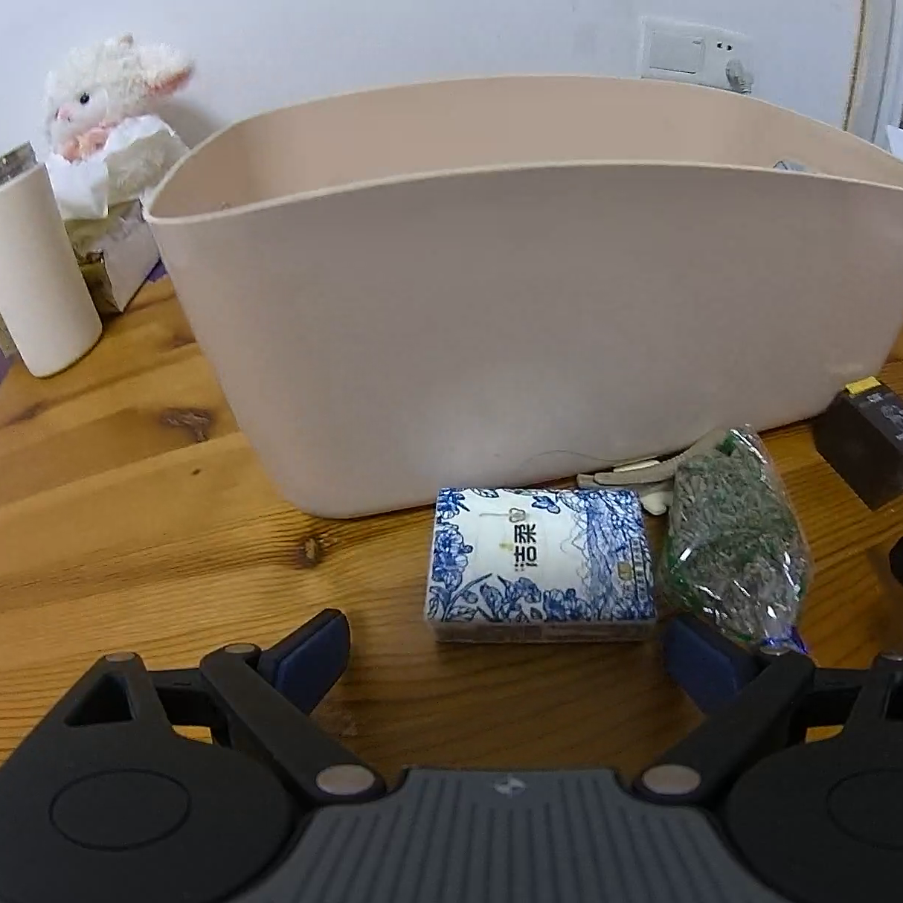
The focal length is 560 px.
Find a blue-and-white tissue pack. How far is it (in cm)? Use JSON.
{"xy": [541, 562], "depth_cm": 15.6}
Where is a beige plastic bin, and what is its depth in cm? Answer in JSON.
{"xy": [547, 298], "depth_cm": 13.3}
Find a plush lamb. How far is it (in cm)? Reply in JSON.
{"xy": [111, 127], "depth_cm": 30.5}
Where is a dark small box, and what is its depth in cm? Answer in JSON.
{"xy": [878, 443], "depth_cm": 18.4}
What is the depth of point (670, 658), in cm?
13.3
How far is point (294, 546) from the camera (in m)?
0.188
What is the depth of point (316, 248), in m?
0.107
